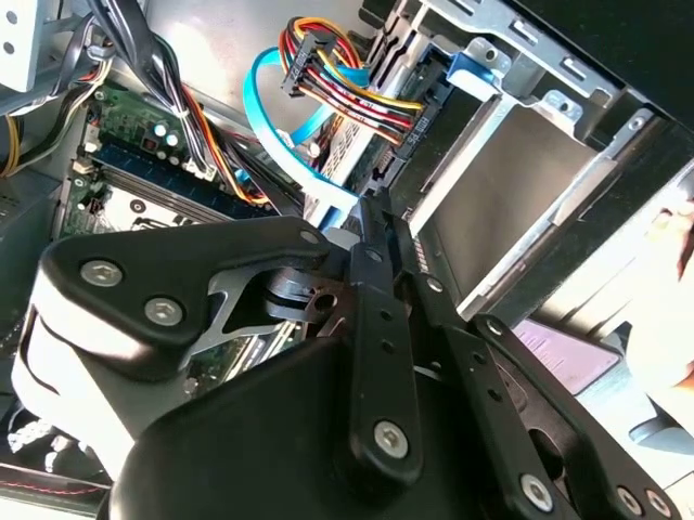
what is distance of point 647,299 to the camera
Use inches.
17

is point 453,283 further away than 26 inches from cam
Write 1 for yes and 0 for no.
0

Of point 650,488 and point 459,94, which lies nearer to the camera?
point 650,488

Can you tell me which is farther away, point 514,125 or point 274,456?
point 514,125

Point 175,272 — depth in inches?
3

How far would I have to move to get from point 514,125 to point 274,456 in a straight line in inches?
10

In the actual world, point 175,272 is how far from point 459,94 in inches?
5

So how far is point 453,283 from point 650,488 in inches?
7

